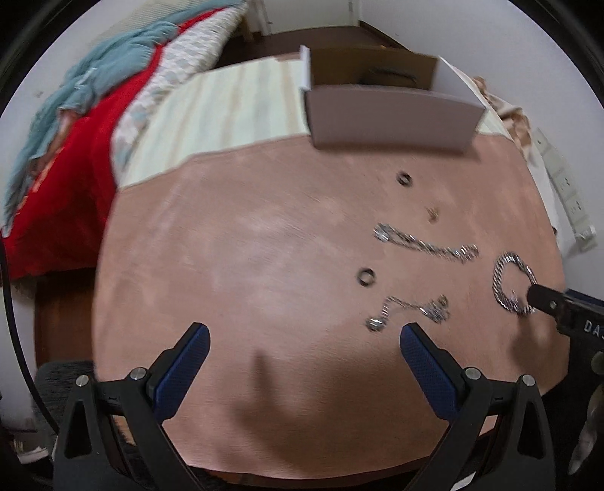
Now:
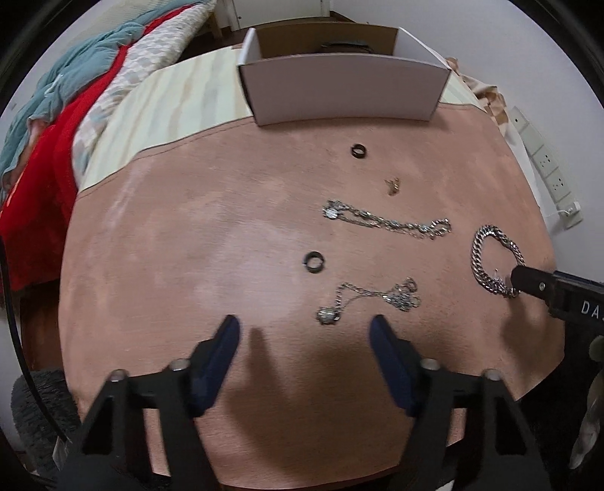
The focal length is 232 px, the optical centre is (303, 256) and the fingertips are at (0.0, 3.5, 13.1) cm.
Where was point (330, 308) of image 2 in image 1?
[378, 317]
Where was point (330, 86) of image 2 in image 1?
[383, 118]
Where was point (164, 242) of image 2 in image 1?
[220, 248]
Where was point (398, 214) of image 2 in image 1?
[436, 239]
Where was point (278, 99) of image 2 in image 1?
[336, 125]
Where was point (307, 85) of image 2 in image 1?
[363, 115]
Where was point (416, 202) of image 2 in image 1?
[450, 228]
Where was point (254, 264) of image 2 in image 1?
[312, 275]
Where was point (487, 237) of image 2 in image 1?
[508, 263]
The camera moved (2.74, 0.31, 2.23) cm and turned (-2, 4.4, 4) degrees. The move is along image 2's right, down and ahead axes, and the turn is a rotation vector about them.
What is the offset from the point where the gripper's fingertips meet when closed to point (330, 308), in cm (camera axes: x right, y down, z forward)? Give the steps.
Same point in image 1: (378, 317)
Lens distortion: too large to triangulate
Estimated depth ≈ 14.2 cm
Right of the camera = (x - centre x) · depth / focal length = (330 - 303) · 14.2 / 232 = 1.7 cm
Down from the camera = (y - centre y) · depth / focal length = (308 - 256) · 14.2 / 232 = 3.2 cm
From the fingertips = (right, down, depth) - fingertips = (1.7, 3.2, 14.2) - (0.0, 3.5, 13.1) = (1.7, -0.3, 1.1) cm
Between the fingers? maybe
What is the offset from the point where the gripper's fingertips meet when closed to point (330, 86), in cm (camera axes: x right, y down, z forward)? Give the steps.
Same point in image 1: (383, 118)
Lens distortion: too large to triangulate
Estimated depth ≈ 15.4 cm
Right of the camera ≈ 2.2 cm
Down from the camera ≈ -14.1 cm
From the fingertips = (right, down, depth) - fingertips = (2.2, -14.1, 15.4) - (0.0, 3.5, 13.1) = (2.2, -17.6, 2.3) cm
Between the fingers? no
